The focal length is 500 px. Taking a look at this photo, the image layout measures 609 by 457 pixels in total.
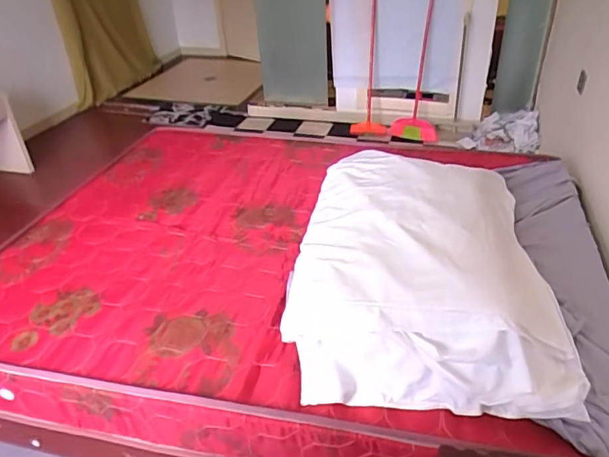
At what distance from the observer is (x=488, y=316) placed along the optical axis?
1085mm

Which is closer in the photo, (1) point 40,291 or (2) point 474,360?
(2) point 474,360

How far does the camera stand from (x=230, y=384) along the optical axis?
1199 millimetres

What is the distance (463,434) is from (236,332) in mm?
624

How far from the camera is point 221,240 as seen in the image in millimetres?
1745

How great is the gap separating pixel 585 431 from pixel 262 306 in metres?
0.84

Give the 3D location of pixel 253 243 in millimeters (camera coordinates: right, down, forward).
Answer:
(-175, 52, 1726)

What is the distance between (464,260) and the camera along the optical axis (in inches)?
48.32

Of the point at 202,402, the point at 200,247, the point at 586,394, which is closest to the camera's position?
the point at 586,394

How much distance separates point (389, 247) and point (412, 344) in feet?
0.84

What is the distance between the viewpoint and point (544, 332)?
116.8cm

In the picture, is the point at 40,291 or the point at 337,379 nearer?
the point at 337,379

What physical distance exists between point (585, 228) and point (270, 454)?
121.3 centimetres

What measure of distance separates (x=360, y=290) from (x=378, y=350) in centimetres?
14.2

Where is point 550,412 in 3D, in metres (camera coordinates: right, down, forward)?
(0.506, 0.377, 0.987)

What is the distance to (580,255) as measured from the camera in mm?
1466

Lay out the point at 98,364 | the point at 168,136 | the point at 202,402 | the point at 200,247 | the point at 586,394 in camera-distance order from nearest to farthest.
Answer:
1. the point at 586,394
2. the point at 202,402
3. the point at 98,364
4. the point at 200,247
5. the point at 168,136

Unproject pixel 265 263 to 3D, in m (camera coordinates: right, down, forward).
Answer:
(-0.124, 0.114, 1.629)

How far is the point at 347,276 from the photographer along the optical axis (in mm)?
1218

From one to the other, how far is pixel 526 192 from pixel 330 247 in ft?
2.92

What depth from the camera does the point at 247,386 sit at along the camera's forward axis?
1201mm

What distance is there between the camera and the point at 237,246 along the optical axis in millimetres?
1722

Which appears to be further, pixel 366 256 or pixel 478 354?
pixel 366 256
